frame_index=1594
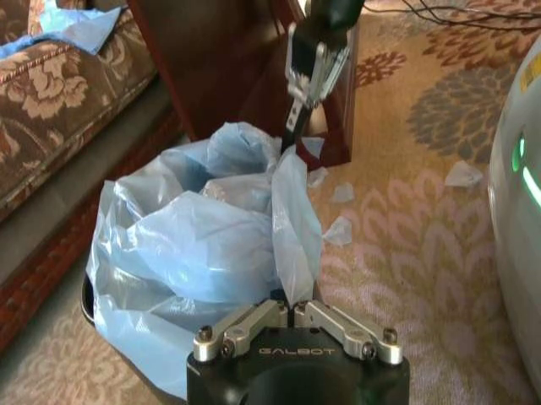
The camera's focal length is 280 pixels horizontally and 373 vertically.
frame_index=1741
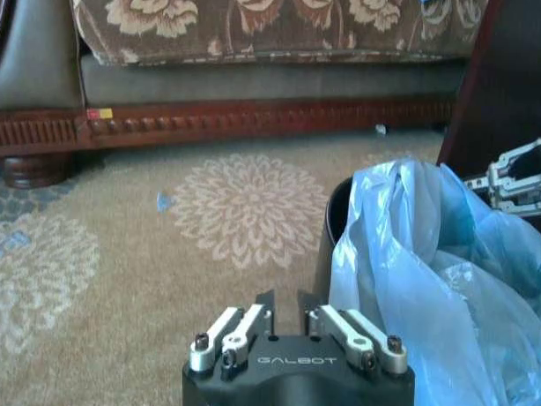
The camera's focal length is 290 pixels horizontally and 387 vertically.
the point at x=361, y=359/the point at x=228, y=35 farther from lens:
the point at x=228, y=35
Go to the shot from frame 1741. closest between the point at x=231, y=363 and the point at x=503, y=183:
the point at x=231, y=363
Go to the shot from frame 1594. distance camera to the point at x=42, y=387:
63 cm
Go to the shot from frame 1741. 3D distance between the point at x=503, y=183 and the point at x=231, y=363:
37 cm
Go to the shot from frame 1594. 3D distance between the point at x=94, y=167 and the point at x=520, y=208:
104 cm
